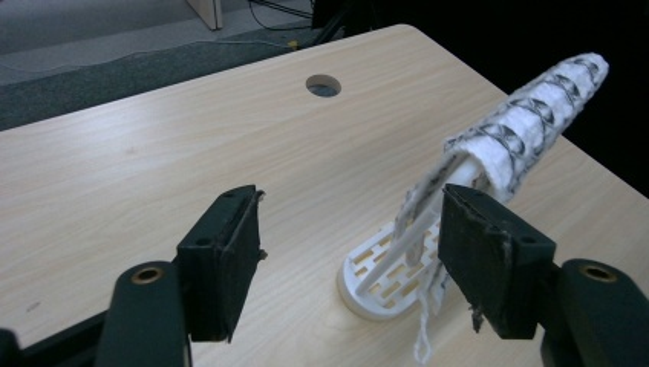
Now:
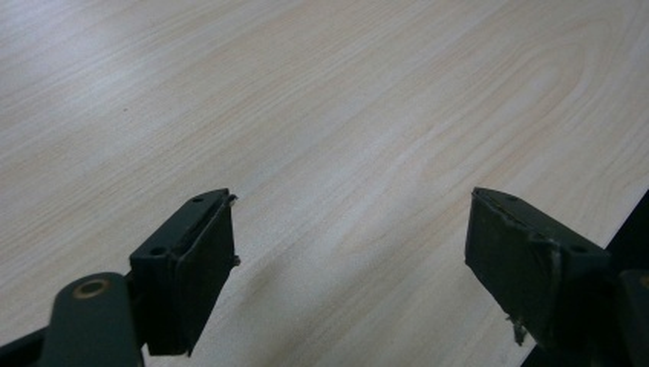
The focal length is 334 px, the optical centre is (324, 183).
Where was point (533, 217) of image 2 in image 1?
on the gripper
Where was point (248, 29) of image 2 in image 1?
out of view
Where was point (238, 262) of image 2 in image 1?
on the gripper
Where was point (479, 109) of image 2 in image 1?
out of view
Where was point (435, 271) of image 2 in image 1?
out of view
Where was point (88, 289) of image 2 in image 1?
on the gripper
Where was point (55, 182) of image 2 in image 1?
out of view
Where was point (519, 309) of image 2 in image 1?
on the gripper
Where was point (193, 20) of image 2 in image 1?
out of view
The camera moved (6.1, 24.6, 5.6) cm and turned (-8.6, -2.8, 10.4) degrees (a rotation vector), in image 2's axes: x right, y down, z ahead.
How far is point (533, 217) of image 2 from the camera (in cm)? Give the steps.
Same point in image 1: it moves with the camera, so can't triangulate
Depth by eye ≈ 7.5 cm
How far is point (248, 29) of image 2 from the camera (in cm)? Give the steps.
Same point in image 1: out of view, so can't triangulate
Depth by eye ≈ 18.2 cm
